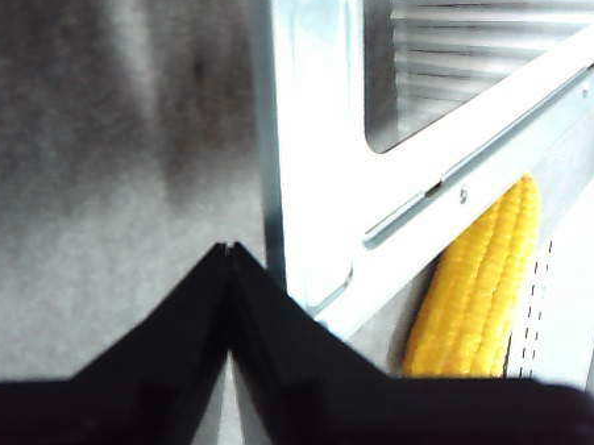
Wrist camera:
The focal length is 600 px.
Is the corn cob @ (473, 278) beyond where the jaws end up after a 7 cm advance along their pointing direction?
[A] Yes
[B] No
[A]

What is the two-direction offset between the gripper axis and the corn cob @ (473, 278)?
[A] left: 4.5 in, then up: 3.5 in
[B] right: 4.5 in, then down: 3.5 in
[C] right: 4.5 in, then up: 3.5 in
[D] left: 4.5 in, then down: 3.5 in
[B]

